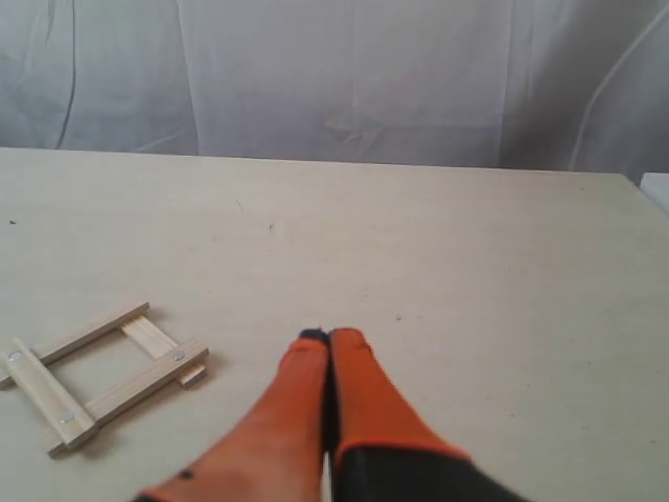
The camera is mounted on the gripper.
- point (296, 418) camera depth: 0.079 m
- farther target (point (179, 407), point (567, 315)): Point (567, 315)
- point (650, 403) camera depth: 0.355 m
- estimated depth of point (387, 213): 0.584 m
